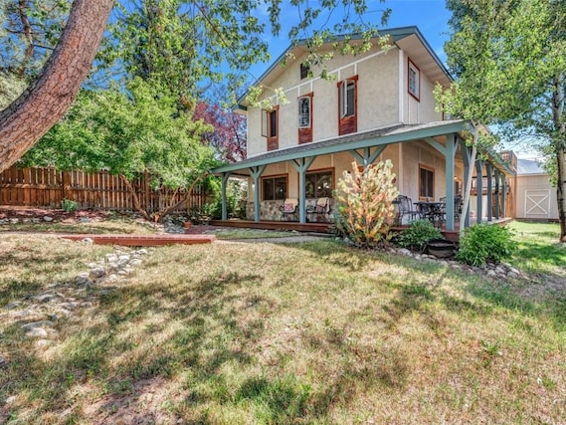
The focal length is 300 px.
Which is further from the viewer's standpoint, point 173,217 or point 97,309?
point 173,217

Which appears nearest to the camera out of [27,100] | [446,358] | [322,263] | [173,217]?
[27,100]

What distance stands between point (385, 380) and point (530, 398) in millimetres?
1063

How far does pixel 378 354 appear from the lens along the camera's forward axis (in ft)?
8.85

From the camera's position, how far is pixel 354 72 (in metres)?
10.4

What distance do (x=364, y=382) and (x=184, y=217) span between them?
12579mm

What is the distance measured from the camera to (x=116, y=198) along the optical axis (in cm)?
1255

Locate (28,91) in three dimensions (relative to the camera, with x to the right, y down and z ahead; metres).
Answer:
(-1.75, -0.83, 2.13)

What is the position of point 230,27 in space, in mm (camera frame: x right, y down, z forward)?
(-955, -3376, 5555)

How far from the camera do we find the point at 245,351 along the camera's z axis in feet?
8.86

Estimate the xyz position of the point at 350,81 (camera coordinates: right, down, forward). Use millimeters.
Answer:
(2371, -4577, 10492)

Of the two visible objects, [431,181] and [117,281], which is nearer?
[117,281]

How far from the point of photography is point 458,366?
2.56 meters

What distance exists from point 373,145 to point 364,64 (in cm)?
396

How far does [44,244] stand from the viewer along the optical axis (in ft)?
18.9

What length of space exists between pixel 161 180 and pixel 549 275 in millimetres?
11616

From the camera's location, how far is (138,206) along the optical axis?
11.3m

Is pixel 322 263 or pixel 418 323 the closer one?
pixel 418 323

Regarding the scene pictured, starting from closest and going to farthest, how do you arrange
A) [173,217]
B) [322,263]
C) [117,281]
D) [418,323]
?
[418,323] < [117,281] < [322,263] < [173,217]

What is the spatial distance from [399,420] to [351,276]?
107 inches

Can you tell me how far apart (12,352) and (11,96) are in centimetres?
794

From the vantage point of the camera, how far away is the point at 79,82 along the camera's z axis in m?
2.31

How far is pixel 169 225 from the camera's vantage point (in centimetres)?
1195
